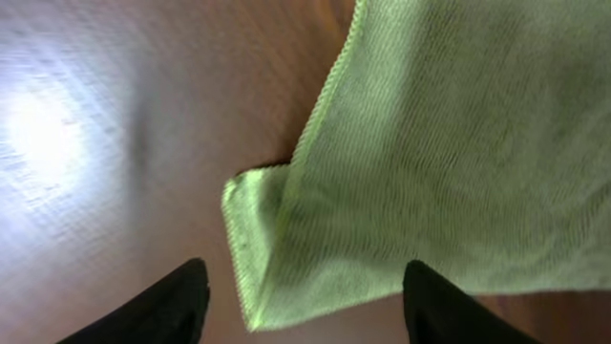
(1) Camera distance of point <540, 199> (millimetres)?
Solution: Approximately 162 millimetres
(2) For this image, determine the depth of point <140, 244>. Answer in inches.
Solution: Approximately 5.1 inches
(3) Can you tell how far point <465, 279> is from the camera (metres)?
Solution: Approximately 0.169 metres
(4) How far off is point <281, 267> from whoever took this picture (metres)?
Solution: Approximately 0.144 metres
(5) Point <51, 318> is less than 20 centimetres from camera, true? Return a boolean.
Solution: True
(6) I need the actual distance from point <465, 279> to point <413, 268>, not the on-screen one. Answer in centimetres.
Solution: Approximately 10.6 centimetres
